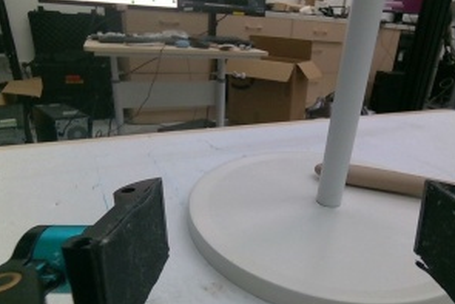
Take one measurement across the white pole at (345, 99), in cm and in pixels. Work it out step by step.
Physical size ≈ 1.7 cm
Opposite edges: (335, 97), (361, 103)
Size in the image = √((361 - 335)² + (103 - 97)²) = 27 px
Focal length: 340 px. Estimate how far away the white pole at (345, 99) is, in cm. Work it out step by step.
Distance = focal length × physical size / size in the image = 340 × 1.7 / 27 = 21.4 cm
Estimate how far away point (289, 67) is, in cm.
221.2
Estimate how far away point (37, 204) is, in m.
0.250
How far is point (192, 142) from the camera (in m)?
0.393
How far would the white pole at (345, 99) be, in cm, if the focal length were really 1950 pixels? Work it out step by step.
Distance = focal length × physical size / size in the image = 1950 × 1.7 / 27 = 122.8 cm
